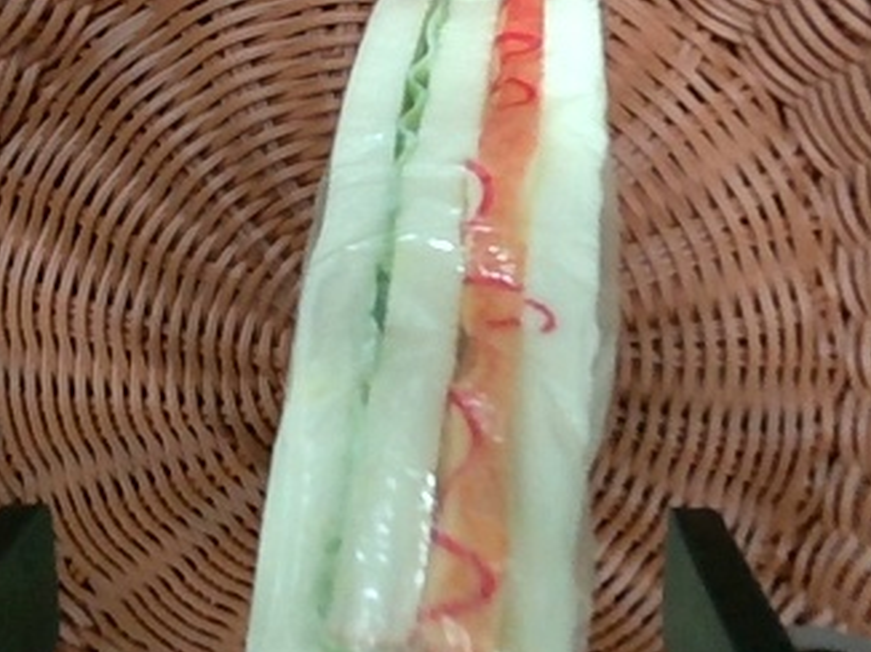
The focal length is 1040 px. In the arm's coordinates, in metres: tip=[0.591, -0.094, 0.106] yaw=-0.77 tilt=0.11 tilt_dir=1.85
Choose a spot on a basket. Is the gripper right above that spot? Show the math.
Basket: at (44, 110)
Where the gripper would land: (368, 522)
Gap right in the image ≈ -0.095 m
Gap up in the image ≈ 0.063 m
Image right, in the arm's axes = (cos(yaw), sin(yaw)) = (cos(-0.77), sin(-0.77)) = (0.718, -0.696)
Image up, in the arm's axes = (-sin(yaw), cos(yaw)) = (0.696, 0.718)
Move = gap right × image right + gap up × image up = -0.095 × (0.718, -0.696) + 0.063 × (0.696, 0.718) = (-0.024, 0.111) m
Goal = tip + move = (0.591, -0.094) + (-0.024, 0.111) = (0.567, 0.017) m
Distance to move = √((-0.024)² + 0.111²) = 0.114 m
Lined up (within 0.02 m)? 0.114 ≥ 0.02, so no
